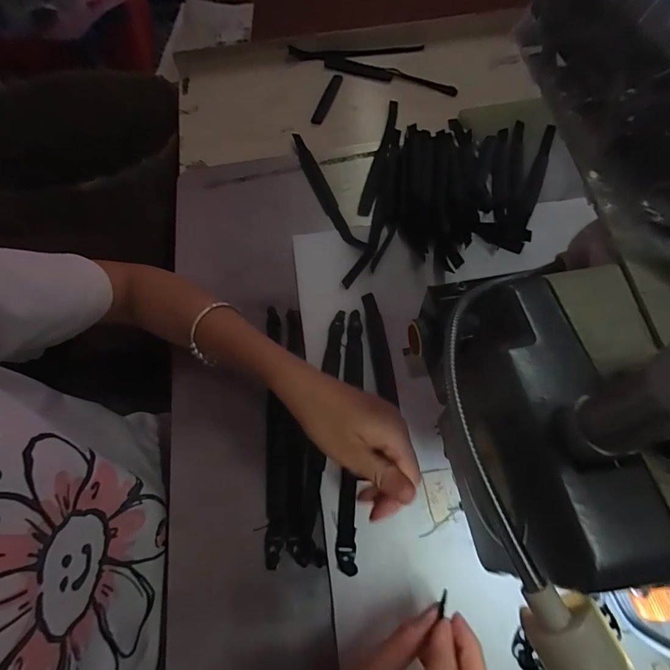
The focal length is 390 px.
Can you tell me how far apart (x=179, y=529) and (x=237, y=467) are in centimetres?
7.9

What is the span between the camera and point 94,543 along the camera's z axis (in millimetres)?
275

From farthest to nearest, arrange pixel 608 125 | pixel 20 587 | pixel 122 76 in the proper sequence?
pixel 122 76 → pixel 20 587 → pixel 608 125

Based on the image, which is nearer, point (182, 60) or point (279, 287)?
point (279, 287)

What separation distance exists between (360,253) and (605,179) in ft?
0.948

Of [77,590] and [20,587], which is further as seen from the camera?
[77,590]

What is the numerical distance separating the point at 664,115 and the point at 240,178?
46.1 centimetres

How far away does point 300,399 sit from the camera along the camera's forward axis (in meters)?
0.280

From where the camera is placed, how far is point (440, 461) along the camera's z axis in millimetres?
343

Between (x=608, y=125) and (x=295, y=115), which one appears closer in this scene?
(x=608, y=125)

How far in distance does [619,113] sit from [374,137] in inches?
16.99

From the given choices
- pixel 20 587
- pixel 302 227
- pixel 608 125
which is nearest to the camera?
pixel 608 125

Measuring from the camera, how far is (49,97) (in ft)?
2.119

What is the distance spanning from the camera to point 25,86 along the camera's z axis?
0.650 meters

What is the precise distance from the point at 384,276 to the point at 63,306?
0.990ft

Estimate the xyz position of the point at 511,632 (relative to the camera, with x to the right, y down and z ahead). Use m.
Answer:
(0.129, 0.219, 0.286)

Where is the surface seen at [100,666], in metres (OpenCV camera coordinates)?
(-0.162, 0.228, 0.267)

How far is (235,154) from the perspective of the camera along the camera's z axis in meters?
0.539

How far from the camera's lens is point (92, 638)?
0.265 meters

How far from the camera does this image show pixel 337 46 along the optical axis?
0.631m

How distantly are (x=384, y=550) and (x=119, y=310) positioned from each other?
0.316m

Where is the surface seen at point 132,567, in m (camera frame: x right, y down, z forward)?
(-0.163, 0.187, 0.312)

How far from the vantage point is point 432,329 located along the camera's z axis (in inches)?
9.03
